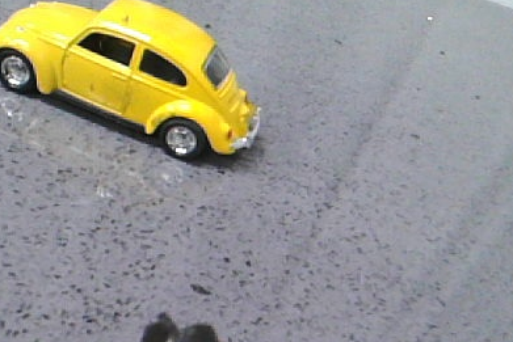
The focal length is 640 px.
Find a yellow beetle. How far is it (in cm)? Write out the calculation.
Pixel: (137, 62)
Edges: (10, 17), (259, 118)
Size in pixels = √((259 − 10)² + (118 − 17)²) = 269 px
True size ≈ 10.6 cm
Depth = focal length × true size ÷ size in pixels = 640 × 10.6 ÷ 269 = 25.2 cm
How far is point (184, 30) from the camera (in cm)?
24.6
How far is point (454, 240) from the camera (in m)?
0.262
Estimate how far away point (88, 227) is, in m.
0.206
